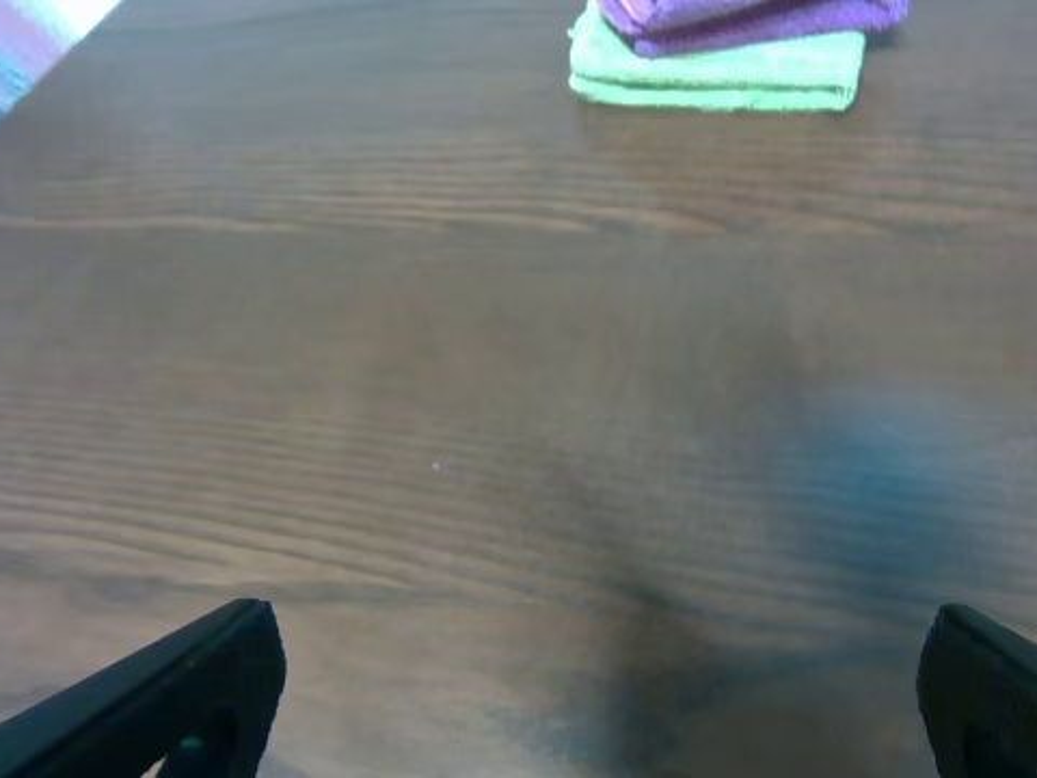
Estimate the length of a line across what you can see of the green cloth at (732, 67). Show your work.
Real size: about 15.0 cm
Endpoints: (571, 48), (856, 83)
Apparent size = sqrt((856 - 571)^2 + (83 - 48)^2) = 287 px
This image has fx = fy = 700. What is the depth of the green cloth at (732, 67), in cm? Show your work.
Distance = focal length * real size / apparent size = 700 * 15.0 / 287 = 36.6 cm
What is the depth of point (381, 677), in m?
0.232
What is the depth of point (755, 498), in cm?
24.8
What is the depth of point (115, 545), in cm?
27.7
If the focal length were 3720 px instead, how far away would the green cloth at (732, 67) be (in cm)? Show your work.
Distance = focal length * real size / apparent size = 3720 * 15.0 / 287 = 194.4 cm
